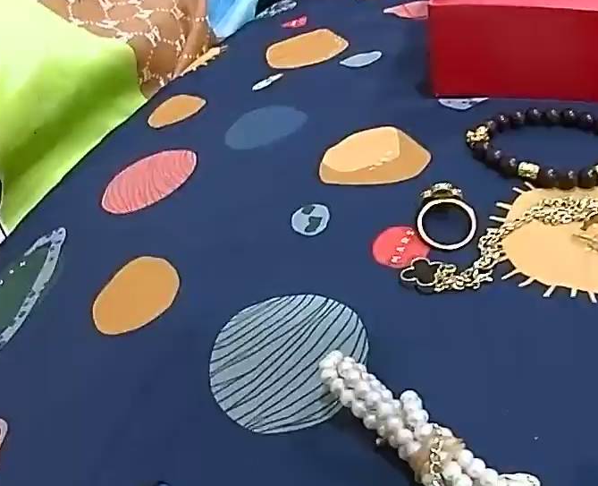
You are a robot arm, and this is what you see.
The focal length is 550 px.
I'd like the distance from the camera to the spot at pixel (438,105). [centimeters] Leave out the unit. 25.3
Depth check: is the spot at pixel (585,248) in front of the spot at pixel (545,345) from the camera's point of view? no
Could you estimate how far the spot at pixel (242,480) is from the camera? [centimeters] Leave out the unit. 13.1
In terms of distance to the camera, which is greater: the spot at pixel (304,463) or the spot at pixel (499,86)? spot at pixel (499,86)
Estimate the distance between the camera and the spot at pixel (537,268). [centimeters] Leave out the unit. 16.4
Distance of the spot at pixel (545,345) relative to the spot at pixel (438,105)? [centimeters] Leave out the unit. 14.7
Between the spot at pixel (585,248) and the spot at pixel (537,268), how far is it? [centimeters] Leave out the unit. 2.1
